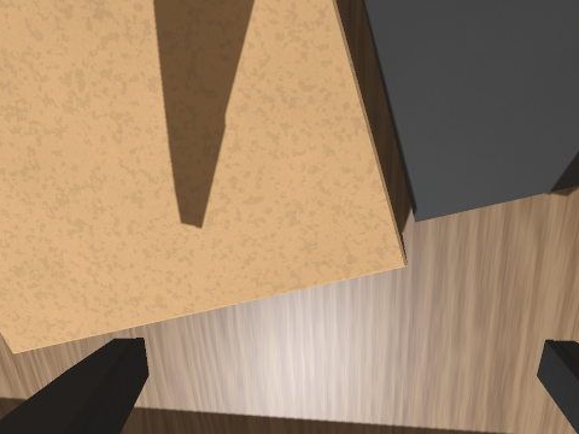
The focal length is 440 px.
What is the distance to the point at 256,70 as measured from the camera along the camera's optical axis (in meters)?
0.108

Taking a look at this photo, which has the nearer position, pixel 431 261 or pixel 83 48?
pixel 83 48

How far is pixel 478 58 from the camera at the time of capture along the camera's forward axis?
0.111 meters

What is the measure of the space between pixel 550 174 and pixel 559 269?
0.037 meters

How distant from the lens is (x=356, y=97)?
0.347 ft

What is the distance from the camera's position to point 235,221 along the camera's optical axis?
12.3 centimetres

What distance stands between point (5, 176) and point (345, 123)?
99mm

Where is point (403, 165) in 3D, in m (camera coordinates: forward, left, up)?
(0.124, -0.033, 0.015)

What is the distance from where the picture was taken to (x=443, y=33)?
0.364 ft

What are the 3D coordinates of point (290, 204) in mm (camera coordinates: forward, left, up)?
(118, 0, 3)

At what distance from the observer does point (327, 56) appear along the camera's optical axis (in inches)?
4.09

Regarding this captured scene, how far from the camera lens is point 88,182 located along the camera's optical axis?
0.127 m

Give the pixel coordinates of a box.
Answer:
[152, 158]

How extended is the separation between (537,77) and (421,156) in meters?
0.036

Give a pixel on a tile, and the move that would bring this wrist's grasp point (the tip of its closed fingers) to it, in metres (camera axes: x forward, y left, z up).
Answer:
[537,93], offset (0.008, -0.052, 0.066)

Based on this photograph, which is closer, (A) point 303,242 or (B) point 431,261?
(A) point 303,242

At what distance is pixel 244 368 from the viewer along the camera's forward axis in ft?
0.559

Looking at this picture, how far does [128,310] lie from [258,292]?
43 mm
